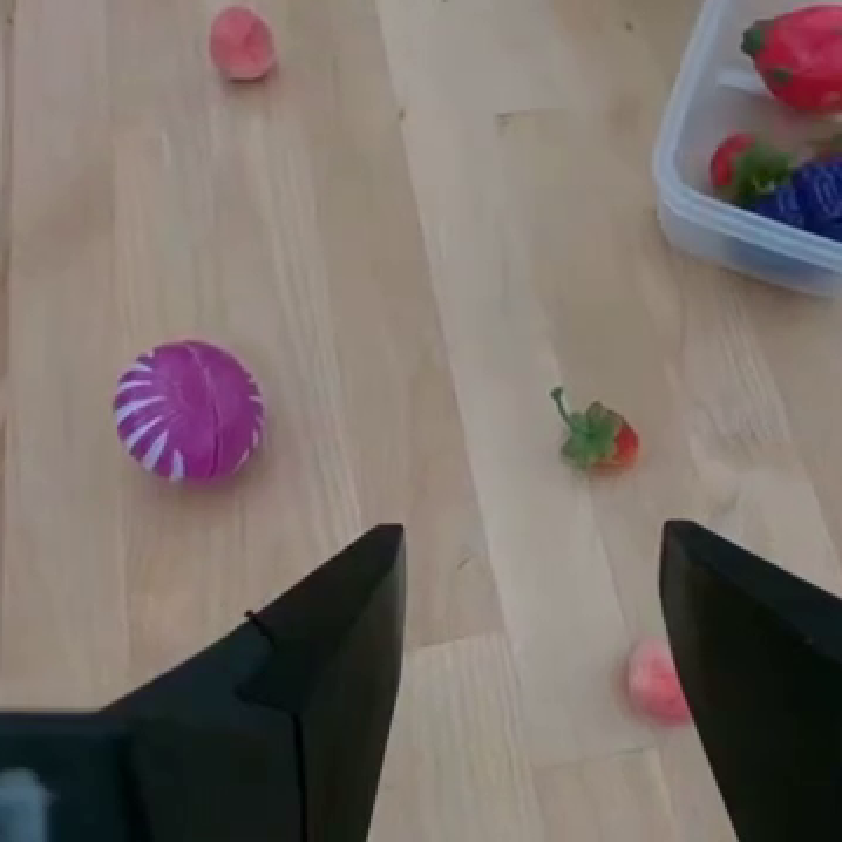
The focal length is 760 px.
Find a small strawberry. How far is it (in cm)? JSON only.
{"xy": [599, 446], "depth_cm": 30.6}
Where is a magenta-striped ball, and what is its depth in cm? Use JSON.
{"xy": [186, 404], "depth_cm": 27.6}
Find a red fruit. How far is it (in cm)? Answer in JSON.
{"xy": [826, 57], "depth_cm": 35.1}
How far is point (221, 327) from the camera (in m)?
0.33
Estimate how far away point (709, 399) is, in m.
0.33
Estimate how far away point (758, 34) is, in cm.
37.1
